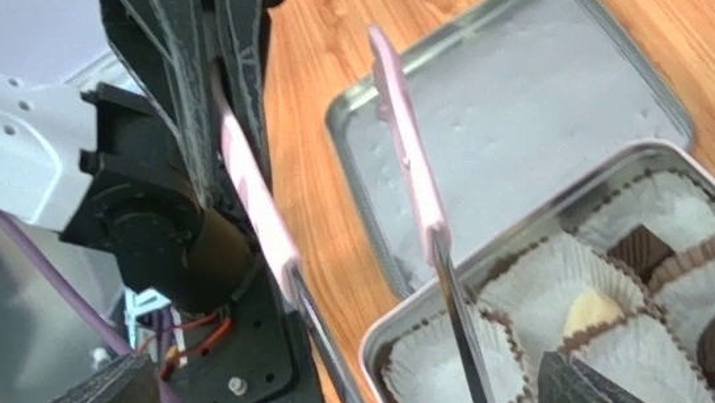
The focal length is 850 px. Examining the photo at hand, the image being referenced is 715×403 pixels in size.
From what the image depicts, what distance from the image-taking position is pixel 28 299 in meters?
0.649

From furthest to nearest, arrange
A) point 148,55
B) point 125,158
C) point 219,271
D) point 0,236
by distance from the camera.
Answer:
point 0,236 → point 219,271 → point 125,158 → point 148,55

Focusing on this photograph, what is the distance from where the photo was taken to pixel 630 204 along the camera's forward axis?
423mm

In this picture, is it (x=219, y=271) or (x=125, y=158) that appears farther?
(x=219, y=271)

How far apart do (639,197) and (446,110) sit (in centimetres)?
16.0

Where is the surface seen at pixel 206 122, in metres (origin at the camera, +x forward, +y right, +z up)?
(0.228, -0.041, 0.021)

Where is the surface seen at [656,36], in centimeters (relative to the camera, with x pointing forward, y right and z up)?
(50.1, 17.3, 9.5)

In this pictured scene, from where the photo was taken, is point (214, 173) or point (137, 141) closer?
point (214, 173)

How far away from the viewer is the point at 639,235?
1.357ft

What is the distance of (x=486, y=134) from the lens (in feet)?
1.708

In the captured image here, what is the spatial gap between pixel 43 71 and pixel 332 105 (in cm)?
30.5

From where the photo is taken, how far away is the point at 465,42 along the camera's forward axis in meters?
0.573

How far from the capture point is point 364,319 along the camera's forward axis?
494 millimetres

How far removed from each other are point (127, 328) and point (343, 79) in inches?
9.16

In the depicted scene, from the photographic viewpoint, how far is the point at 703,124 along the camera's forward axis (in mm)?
456

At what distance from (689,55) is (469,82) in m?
0.134

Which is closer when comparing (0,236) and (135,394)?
(135,394)

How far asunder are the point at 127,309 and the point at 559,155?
0.312 metres

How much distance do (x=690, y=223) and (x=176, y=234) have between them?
266mm

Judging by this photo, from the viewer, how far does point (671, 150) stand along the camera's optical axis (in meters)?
0.409

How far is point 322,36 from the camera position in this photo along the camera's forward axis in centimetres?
65.2

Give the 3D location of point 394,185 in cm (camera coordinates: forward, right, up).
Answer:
(53.7, 2.3, 0.9)

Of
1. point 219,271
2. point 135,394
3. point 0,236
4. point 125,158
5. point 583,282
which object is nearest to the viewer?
point 135,394
